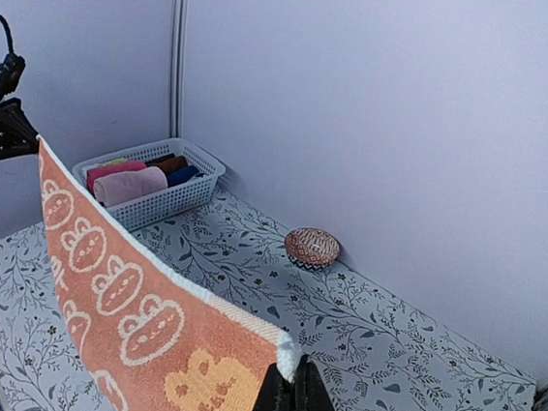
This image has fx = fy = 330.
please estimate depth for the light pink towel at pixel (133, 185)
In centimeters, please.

68.0 centimeters.

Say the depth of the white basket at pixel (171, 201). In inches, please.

29.6 inches.

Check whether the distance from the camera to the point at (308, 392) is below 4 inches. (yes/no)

Yes.

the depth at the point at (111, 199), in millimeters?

652 millimeters.

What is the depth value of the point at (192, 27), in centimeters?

80.8 centimeters.

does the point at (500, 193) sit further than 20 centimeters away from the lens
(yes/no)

Yes.

